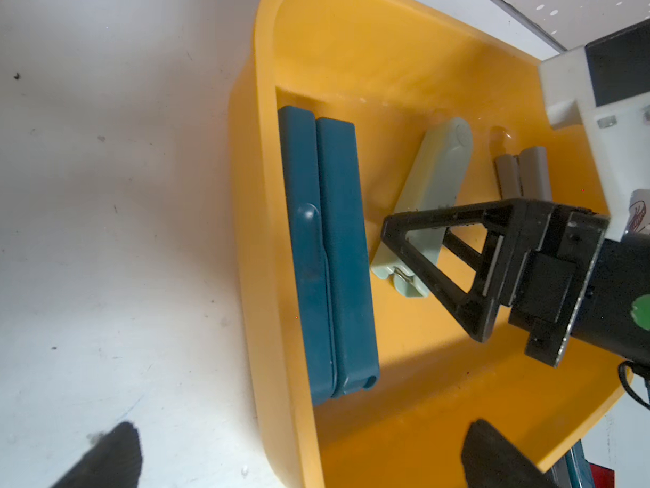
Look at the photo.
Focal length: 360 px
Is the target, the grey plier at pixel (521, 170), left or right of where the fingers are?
right
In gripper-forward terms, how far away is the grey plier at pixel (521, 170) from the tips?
9.9 in
